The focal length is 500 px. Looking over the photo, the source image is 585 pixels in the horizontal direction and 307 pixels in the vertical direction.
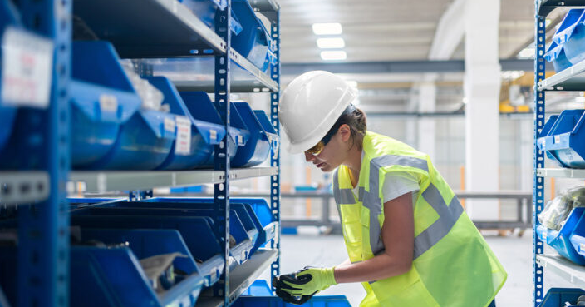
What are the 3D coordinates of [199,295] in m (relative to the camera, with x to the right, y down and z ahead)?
(-0.36, 0.55, 1.95)

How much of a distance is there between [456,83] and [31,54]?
15.8m

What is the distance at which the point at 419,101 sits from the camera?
53.7ft

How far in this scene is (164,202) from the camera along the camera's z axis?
2.42 meters

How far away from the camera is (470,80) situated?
8.55 meters

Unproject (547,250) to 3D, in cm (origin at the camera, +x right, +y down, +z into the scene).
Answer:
(359, 137, 701)

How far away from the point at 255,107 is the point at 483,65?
7.36m

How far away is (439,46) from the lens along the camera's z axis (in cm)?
1150

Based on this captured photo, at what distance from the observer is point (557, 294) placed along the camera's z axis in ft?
9.88

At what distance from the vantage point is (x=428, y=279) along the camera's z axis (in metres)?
1.87

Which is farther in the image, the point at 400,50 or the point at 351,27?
the point at 400,50

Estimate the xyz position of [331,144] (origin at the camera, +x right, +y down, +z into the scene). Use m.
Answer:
(0.16, -0.04, 2.03)

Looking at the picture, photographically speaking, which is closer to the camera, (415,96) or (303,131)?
(303,131)

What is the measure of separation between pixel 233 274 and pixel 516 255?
5401 mm

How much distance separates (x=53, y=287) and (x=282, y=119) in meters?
1.38

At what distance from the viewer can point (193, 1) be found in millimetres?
1708

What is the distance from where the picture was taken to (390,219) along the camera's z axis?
5.98 feet

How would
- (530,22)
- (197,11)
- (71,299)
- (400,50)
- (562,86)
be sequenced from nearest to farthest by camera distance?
(71,299) → (197,11) → (562,86) → (530,22) → (400,50)

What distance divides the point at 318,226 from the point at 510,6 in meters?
5.57

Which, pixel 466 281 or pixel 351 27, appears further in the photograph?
pixel 351 27

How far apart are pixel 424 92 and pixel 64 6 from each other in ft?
49.6

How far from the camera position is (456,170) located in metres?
19.7

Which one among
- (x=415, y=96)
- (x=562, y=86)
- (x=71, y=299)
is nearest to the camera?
(x=71, y=299)
